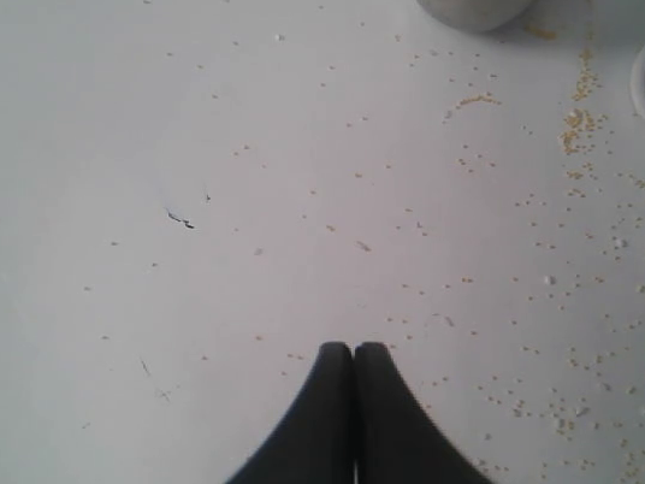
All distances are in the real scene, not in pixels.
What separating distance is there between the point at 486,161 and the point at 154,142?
0.166m

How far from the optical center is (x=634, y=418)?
28.0 centimetres

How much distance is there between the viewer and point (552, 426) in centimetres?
27.9

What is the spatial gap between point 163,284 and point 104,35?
5.11 inches

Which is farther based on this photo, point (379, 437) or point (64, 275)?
point (64, 275)

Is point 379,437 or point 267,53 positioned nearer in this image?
point 379,437

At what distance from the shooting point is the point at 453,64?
0.996 ft

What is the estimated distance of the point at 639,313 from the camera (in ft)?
0.942

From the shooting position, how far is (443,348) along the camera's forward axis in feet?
0.928

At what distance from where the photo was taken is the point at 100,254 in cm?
28.6

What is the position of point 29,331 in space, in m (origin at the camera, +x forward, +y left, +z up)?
(0.280, 0.134, -0.041)

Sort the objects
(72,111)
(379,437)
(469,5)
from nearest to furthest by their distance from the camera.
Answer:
(379,437) → (469,5) → (72,111)

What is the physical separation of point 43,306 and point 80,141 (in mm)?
80

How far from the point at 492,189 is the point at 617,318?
8.6 centimetres

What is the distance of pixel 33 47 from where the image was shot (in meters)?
0.300

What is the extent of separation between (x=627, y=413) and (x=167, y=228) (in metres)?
0.236

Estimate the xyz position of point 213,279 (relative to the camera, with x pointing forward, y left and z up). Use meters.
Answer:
(0.285, 0.052, -0.018)

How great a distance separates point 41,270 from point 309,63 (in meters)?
0.164

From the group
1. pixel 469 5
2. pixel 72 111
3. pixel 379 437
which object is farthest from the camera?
pixel 72 111

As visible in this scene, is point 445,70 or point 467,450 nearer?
point 467,450

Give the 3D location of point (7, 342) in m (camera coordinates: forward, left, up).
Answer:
(0.279, 0.143, -0.046)

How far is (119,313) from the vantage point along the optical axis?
0.282 m

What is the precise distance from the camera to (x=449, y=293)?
0.940ft
